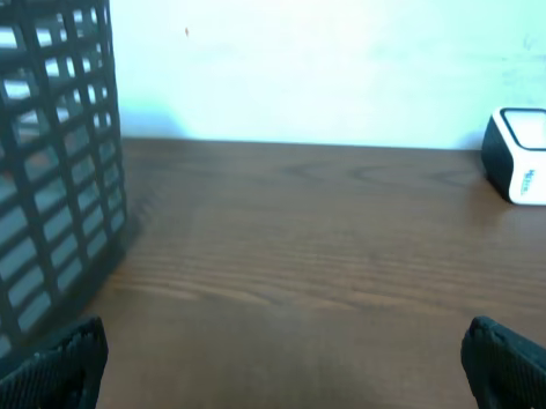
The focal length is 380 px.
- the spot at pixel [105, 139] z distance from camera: 30.6 centimeters.
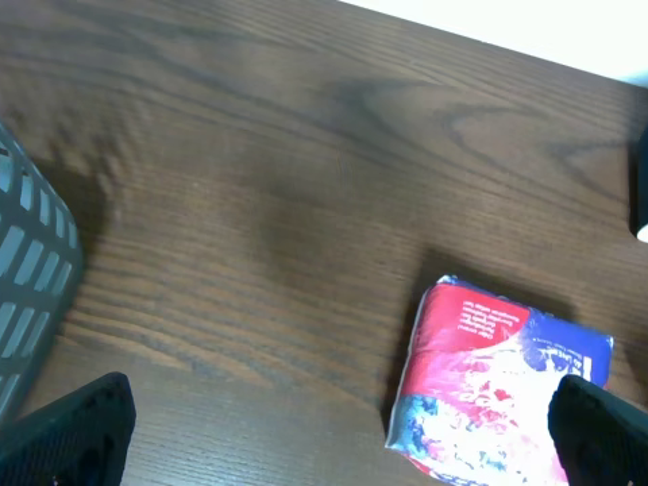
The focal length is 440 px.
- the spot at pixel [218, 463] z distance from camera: 29.7 centimeters.
